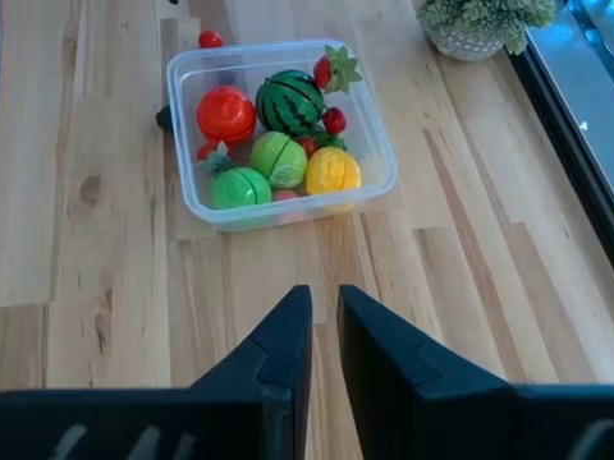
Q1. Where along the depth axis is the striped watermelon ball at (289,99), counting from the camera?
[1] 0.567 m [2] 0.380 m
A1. [2]

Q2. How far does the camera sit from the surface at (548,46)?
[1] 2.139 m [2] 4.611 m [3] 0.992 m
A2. [1]

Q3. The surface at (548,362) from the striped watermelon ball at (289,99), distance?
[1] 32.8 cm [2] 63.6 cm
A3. [1]

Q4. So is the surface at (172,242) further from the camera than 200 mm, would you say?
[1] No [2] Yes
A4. [2]

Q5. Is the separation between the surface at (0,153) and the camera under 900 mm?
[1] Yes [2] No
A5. [1]

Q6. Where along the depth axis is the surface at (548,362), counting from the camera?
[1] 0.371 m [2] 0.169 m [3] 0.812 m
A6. [1]

